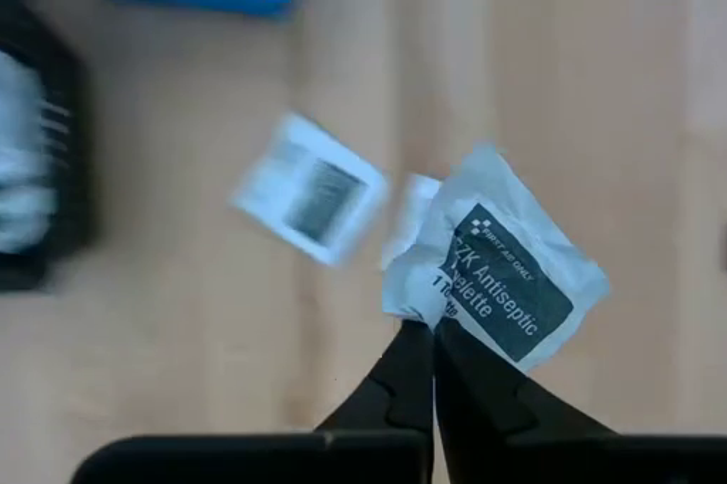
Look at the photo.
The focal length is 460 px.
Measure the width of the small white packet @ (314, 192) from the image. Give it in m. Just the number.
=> 0.058
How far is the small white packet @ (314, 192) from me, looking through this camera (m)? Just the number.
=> 0.217
